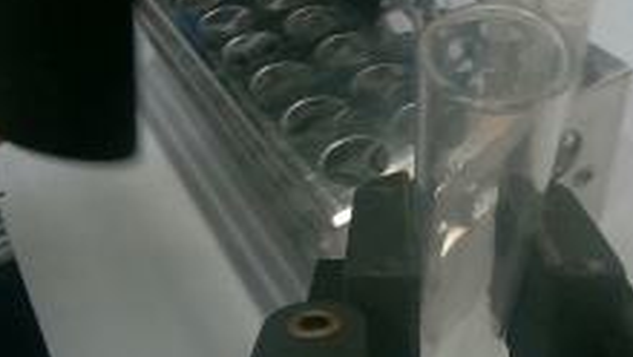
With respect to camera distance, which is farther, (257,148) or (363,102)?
(257,148)

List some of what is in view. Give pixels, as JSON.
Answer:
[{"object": "clear tube", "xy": [490, 139]}]

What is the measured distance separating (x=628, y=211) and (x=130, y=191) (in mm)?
213

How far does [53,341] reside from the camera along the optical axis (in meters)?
0.245

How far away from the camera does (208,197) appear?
0.282 meters

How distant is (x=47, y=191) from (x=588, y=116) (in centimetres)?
24.0

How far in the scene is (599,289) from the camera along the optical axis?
72 millimetres

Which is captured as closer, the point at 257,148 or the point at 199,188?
the point at 257,148

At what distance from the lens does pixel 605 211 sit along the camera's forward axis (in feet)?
0.748

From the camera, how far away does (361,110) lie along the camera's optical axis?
18.3 centimetres

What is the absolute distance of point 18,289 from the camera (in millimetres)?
318

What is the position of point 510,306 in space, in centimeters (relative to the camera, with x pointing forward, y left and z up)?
(8.2, -2.7, -1.8)

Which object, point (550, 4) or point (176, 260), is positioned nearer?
point (550, 4)

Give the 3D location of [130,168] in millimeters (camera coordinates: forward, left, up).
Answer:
(307, 84, 4)

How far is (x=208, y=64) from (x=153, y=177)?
0.098 meters

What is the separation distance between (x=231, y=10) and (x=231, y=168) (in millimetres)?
79

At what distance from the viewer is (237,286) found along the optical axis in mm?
244

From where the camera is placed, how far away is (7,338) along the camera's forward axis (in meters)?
0.292
